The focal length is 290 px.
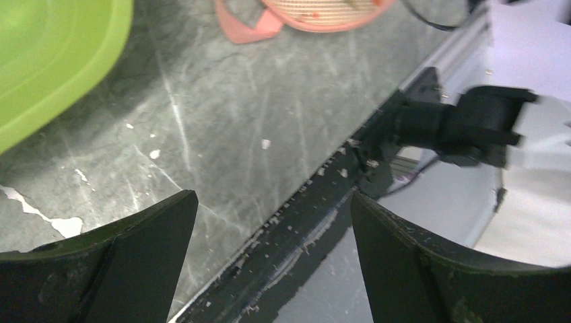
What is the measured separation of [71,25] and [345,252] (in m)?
0.38

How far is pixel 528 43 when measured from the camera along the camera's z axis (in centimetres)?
49.8

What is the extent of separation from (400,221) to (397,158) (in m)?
0.35

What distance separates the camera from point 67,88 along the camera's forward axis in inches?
5.21

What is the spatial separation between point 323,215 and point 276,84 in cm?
17.6

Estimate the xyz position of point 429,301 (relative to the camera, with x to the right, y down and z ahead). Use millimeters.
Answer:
(35, 33, 70)

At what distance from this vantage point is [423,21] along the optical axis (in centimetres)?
41.0

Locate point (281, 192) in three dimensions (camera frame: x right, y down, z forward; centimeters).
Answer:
(-0.3, 3.2, 32.4)

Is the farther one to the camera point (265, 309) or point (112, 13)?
point (265, 309)

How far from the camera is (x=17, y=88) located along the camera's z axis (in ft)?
0.57

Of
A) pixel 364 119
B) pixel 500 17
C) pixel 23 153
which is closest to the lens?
pixel 23 153

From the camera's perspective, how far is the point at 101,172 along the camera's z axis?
21.6 cm

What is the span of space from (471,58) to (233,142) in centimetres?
47.5

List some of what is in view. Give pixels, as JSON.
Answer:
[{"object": "laundry bag", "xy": [316, 10]}]

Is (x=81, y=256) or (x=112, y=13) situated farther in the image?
(x=112, y=13)

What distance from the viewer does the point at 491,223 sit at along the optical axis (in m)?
0.80

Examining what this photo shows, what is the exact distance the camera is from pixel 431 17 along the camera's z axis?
41.9cm

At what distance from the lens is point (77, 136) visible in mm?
202
